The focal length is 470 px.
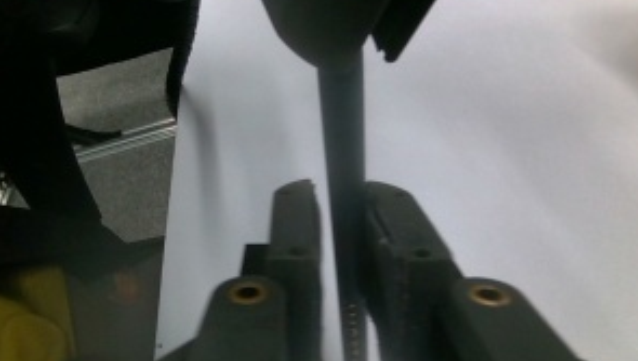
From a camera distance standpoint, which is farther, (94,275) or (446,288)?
(94,275)

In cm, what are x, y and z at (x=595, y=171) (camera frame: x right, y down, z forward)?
(12.8, -0.4, 22.2)

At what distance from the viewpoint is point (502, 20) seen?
31.6 centimetres

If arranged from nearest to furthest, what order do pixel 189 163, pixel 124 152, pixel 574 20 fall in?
pixel 189 163 < pixel 574 20 < pixel 124 152

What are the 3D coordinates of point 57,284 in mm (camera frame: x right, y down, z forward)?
(-189, 75, 328)

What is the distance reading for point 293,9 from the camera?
5.9 cm

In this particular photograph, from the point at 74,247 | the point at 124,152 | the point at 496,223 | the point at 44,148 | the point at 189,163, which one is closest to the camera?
the point at 496,223

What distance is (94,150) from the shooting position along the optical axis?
151.3 cm

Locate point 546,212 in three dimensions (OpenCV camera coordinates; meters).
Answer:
(0.101, 0.015, 0.212)

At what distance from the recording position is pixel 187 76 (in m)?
0.346

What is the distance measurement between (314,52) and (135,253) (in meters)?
0.401

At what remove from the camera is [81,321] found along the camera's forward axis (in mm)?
306

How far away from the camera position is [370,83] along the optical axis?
298mm

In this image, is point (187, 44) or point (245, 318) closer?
point (245, 318)

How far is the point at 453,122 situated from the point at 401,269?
0.660 ft

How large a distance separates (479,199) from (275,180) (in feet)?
0.343

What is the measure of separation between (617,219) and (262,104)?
0.666ft

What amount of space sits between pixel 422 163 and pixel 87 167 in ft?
4.728

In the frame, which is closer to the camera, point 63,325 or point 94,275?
point 63,325

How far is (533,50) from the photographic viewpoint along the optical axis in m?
0.290

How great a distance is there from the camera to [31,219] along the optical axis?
0.332m

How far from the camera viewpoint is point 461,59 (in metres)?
0.297

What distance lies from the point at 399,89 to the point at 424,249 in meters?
0.223
